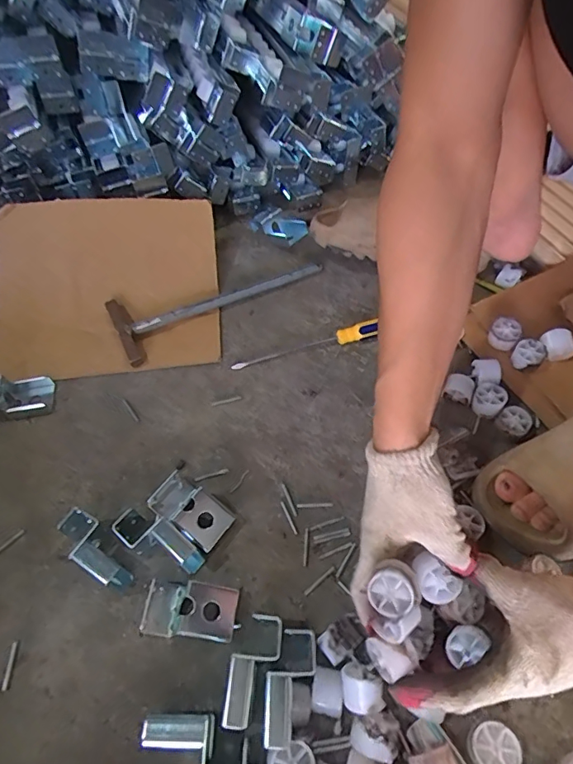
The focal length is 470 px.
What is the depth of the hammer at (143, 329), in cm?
65.0
